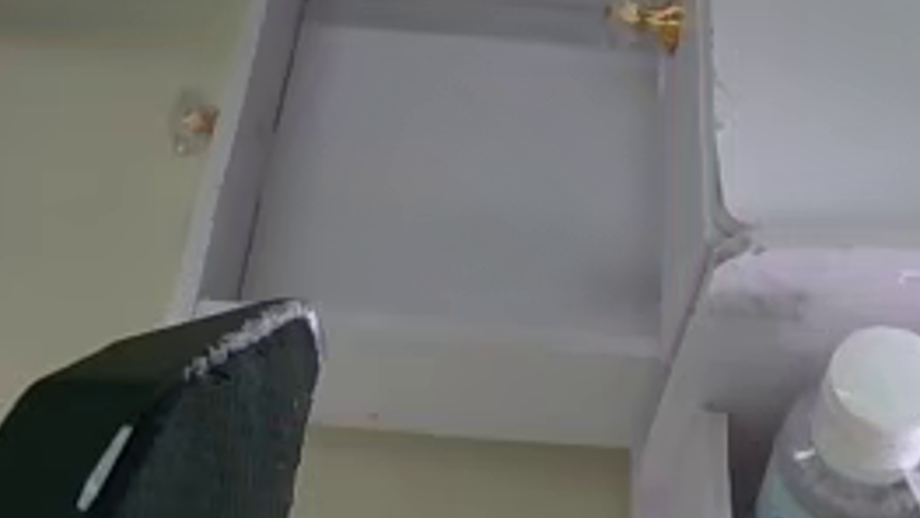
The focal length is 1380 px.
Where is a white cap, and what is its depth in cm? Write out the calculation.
Pixel: (886, 386)
Edge pixels: (846, 475), (915, 337)
Size in pixels = √((915 − 846)² + (475 − 337)²) = 154 px
Real size ≈ 2.8 cm
Distance = focal length × real size ÷ size in pixels = 1380 × 2.8 ÷ 154 = 25.1 cm
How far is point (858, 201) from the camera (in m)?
0.256
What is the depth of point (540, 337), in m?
0.298
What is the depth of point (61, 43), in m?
0.388
